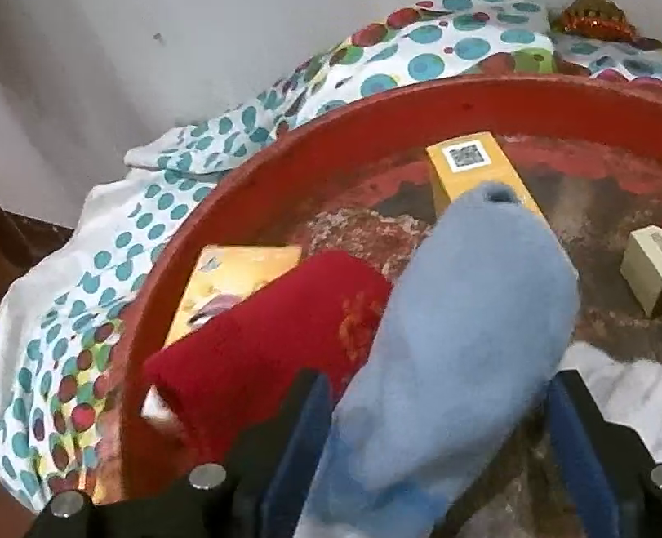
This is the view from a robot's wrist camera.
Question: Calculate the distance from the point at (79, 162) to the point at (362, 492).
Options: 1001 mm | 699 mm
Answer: 1001 mm

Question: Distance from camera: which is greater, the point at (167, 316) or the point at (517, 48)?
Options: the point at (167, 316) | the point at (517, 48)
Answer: the point at (517, 48)

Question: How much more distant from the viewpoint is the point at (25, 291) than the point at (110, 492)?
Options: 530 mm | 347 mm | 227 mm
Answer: 347 mm

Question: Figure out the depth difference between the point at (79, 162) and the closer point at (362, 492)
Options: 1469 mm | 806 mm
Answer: 806 mm

